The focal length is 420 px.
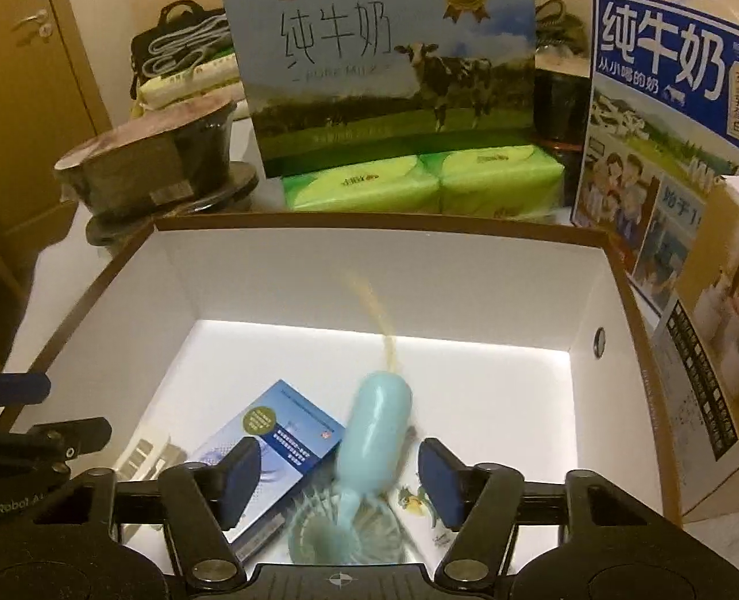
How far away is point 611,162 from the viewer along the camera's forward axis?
1.203 ft

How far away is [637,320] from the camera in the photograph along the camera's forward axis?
0.198 m

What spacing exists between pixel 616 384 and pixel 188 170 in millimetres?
404

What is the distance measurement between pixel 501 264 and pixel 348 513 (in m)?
0.184

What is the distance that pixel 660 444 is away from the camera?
148 millimetres

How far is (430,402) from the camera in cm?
30.4

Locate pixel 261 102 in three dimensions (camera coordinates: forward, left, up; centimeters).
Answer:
(33.8, 9.0, 17.4)

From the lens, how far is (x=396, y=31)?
0.317 metres

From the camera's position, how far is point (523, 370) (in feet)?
1.036

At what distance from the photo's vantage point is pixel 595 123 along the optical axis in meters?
0.370

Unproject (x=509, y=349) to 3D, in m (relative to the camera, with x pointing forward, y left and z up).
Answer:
(0.330, -0.112, -0.038)

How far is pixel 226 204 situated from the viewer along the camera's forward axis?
409mm

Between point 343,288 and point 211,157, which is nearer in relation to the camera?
point 343,288

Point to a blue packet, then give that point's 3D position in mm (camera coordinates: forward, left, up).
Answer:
[278, 435], at (247, 55, -82)

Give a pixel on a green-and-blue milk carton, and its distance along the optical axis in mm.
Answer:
(387, 73), 342 mm

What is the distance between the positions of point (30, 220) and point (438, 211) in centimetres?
182.2

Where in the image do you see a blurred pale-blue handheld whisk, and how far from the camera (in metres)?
(376,435), 0.233 metres

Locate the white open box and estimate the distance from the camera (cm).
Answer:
[284,268], 32.1 cm

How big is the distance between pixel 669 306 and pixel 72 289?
0.632 meters

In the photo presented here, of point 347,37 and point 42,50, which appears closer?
point 347,37
